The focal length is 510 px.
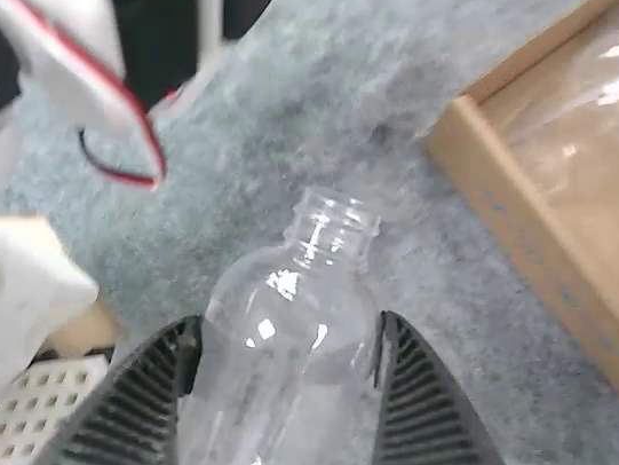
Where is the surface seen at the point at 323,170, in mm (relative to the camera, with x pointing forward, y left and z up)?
(273, -7, 33)

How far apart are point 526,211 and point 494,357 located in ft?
0.246

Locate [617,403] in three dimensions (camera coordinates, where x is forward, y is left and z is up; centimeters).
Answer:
(24.2, -14.3, -8.0)

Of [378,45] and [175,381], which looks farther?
[378,45]

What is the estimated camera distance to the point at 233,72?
285mm

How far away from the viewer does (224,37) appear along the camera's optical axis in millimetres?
138

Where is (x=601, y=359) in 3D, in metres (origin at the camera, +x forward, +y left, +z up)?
(0.238, -0.133, -0.058)

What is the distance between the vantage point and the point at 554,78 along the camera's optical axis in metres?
0.275

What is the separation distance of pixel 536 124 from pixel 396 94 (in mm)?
73

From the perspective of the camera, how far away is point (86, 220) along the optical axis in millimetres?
267

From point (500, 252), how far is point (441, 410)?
177 mm

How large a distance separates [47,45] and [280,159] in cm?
17.5

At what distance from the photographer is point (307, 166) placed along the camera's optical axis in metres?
0.273

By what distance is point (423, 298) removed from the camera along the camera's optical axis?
0.255m

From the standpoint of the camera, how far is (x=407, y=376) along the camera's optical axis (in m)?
0.111

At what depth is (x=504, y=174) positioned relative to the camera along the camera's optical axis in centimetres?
21.7

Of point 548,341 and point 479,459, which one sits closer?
point 479,459

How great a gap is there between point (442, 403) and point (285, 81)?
0.220 metres

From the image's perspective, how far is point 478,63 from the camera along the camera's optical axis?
0.286 meters

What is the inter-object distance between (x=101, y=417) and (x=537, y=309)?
219 mm

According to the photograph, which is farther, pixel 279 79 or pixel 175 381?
pixel 279 79
